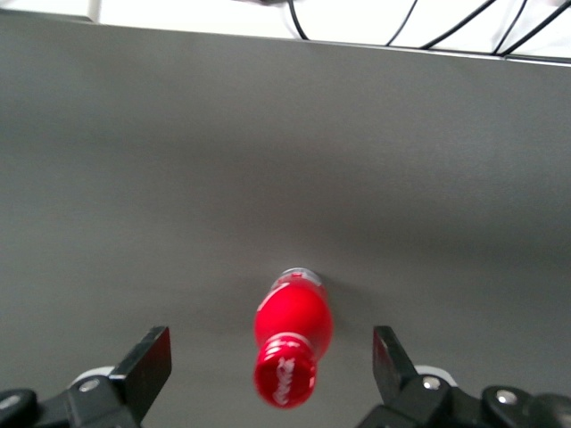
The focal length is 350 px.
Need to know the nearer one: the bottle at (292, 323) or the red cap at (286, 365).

The red cap.

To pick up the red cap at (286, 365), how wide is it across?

3.1 cm.

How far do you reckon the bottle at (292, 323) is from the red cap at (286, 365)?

3.3 cm.

